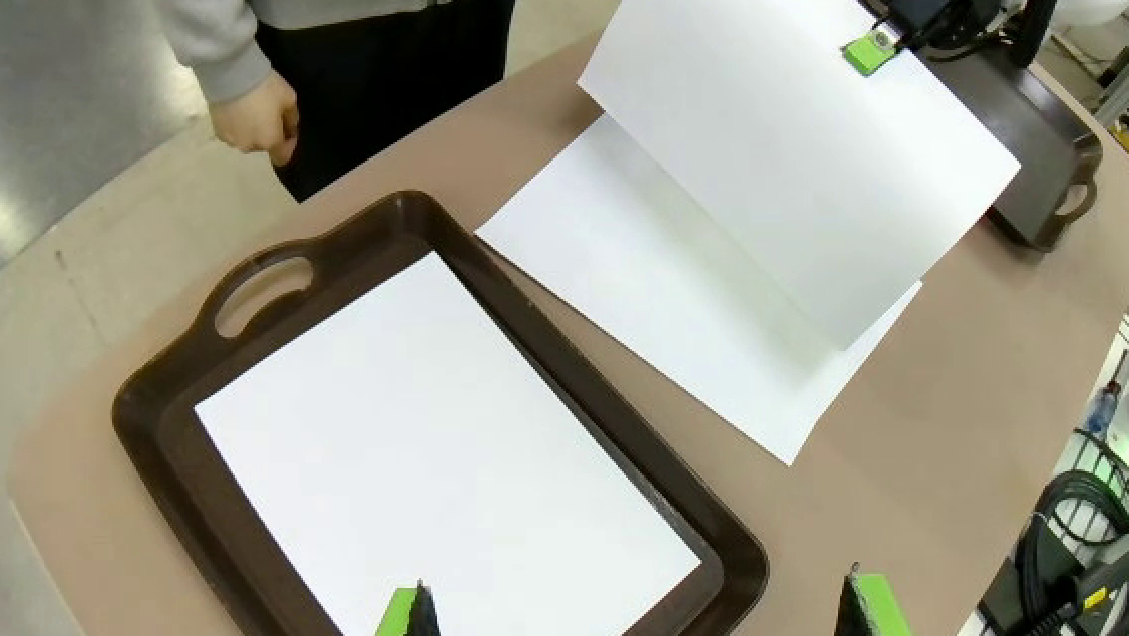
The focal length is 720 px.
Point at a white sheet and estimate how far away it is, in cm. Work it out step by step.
Location: (602, 227)
Edges: (557, 158), (852, 374)
Apparent size = sqrt((852 - 557)^2 + (374 - 158)^2) = 366 px
Physical size: about 30.0 cm
Depth = focal length * physical size / apparent size = 720 * 30.0 / 366 = 59.0 cm
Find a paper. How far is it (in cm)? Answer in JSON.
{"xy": [396, 446], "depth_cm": 46.4}
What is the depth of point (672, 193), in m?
0.596
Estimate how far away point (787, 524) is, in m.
0.504
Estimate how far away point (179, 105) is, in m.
1.551
